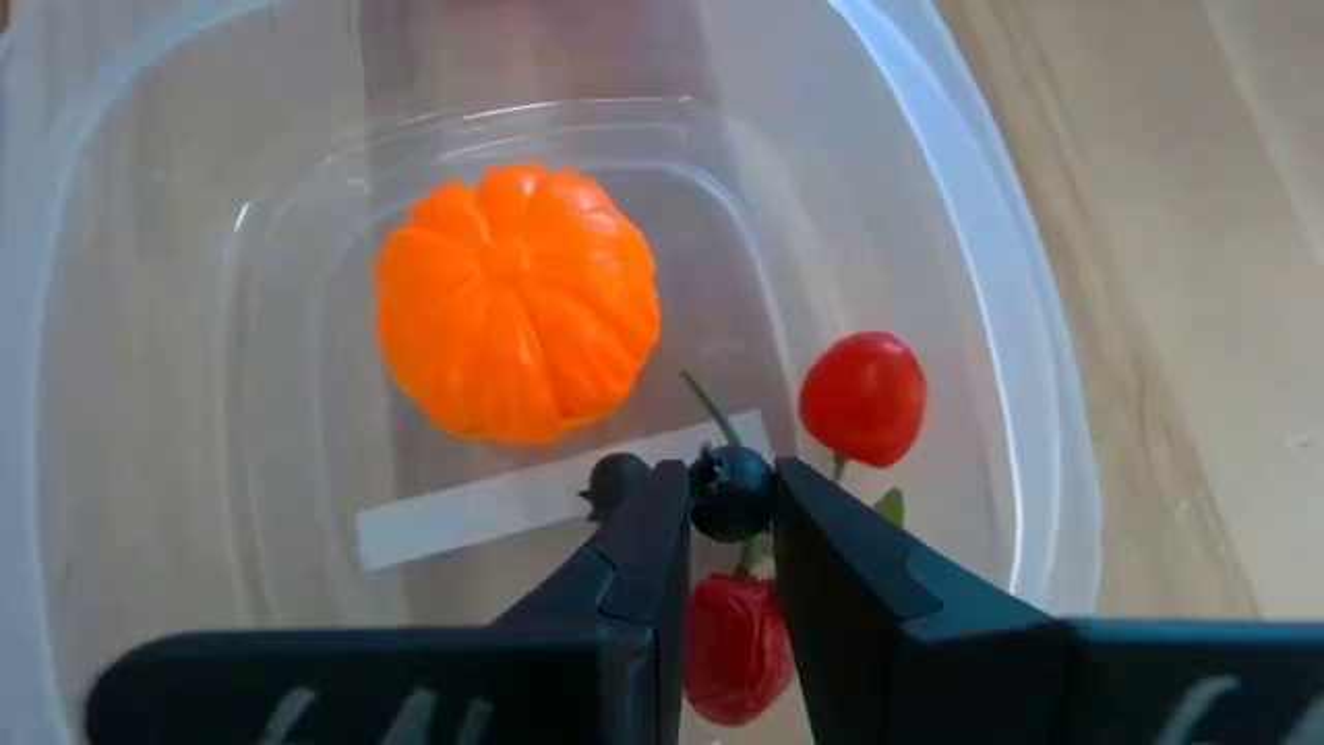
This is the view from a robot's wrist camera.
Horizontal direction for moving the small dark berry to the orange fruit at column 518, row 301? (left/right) left
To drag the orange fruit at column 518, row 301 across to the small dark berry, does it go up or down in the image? down
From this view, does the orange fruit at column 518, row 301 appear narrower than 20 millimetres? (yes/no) no
